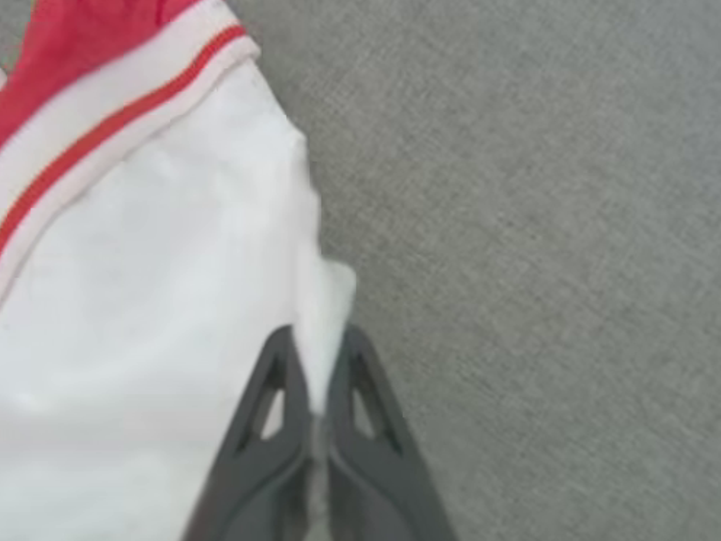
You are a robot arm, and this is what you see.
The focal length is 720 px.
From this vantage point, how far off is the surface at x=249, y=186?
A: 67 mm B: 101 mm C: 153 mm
C
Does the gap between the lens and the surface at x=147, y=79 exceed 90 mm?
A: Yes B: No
A
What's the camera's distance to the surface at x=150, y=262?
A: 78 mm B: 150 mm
B
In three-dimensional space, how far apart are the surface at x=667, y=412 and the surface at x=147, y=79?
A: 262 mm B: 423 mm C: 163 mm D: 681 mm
C
